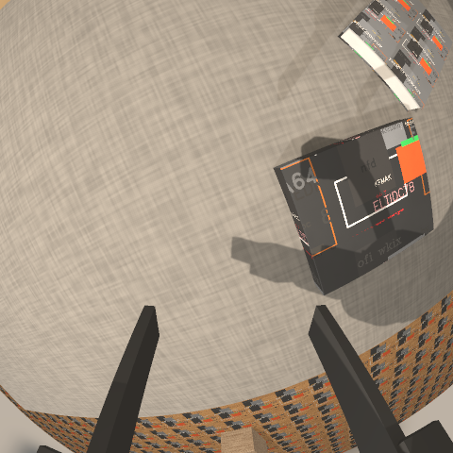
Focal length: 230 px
In the wrist camera view, aligning the jaws with the book takes a move of 19 cm right and 21 cm up.
In the wrist camera view, aligning the jaws with the box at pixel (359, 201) takes a move of 12 cm right and 4 cm up.
Relative to the jaws, the side-to-side position of pixel (336, 36) is 12 cm right.
For the jaws to point directly at pixel (336, 36), the camera frame direction is up.
Of pixel (285, 176) and pixel (278, 20), the one the claw is nearest to is pixel (285, 176).
The book lies ahead of the gripper tips, along the gripper axis, by 11 cm.
